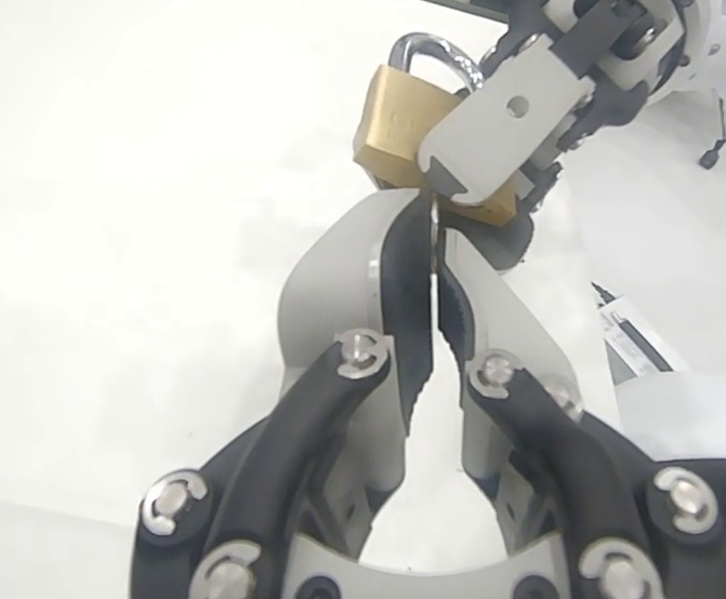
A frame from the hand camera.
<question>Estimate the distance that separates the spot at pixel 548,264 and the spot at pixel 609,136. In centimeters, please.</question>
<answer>147.8</answer>
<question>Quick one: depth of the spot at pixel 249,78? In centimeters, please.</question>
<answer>43.7</answer>
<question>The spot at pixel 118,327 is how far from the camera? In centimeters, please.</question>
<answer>29.5</answer>
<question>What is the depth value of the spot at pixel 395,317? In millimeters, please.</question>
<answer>113</answer>
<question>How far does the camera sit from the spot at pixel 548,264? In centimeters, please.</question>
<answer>37.0</answer>
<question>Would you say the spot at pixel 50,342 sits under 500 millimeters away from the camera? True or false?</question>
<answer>True.</answer>
